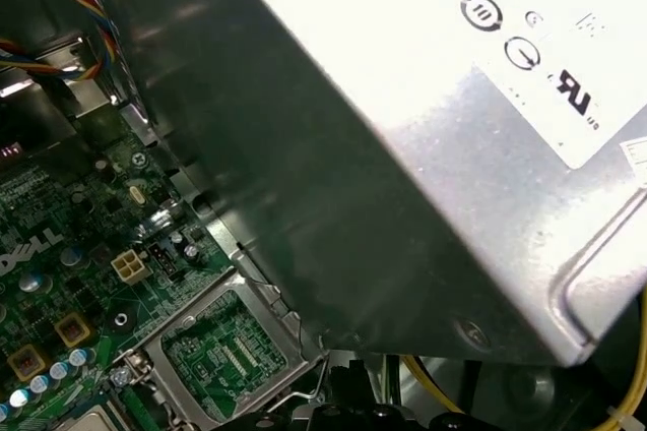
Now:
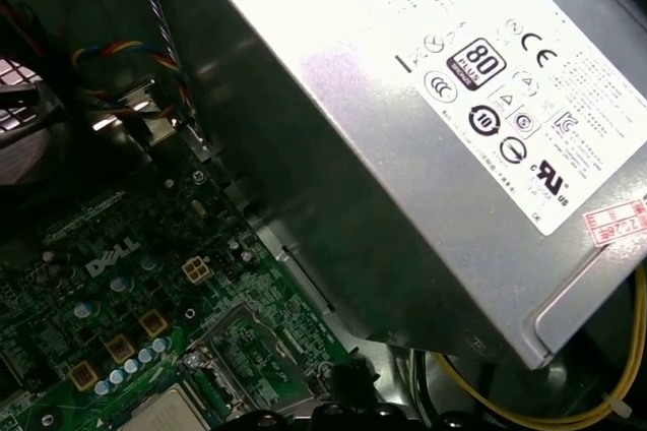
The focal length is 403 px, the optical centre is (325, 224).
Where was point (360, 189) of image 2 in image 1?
[306, 109]
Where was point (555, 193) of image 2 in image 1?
[581, 113]
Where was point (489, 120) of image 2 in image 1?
[487, 12]
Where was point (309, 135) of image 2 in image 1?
[238, 40]
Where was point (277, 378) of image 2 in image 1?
[225, 397]
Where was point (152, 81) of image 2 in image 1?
[80, 40]
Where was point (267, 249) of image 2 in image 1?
[218, 245]
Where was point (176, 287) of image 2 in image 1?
[105, 287]
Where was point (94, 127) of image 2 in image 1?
[4, 92]
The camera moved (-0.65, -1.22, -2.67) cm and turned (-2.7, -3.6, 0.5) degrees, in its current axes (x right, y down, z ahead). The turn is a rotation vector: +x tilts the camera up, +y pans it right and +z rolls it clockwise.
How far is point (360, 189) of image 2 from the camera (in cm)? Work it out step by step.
Match in image 1: (306, 109)
Lens distortion: small
Corrected for the turn = (306, 109) rotated by (2.7, 3.6, -0.5) degrees = (330, 88)
Disparity in y = 88 - 189 = -101 px
Pixels from centre = 88 - 224 = -136 px
Depth = (focal length * move down - pixels from centre * move ahead) / disparity = (403 * (-1.22) - (-136) * (-2.67)) / (-101) = (-491.66 - 363.12) / (-101) = -854.78 / (-101) = 8.5 cm
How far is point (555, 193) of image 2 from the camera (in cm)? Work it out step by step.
Match in image 1: (581, 113)
Lens distortion: small
Corrected for the turn = (581, 113) rotated by (2.7, 3.6, -0.5) degrees = (621, 84)
Disparity in y = 84 - 193 = -109 px
Pixels from centre = 84 - 224 = -140 px
Depth = (focal length * move down - pixels from centre * move ahead) / disparity = (403 * (-1.22) - (-140) * (-2.67)) / (-109) = (-491.66 - 373.8) / (-109) = -865.46 / (-109) = 7.9 cm
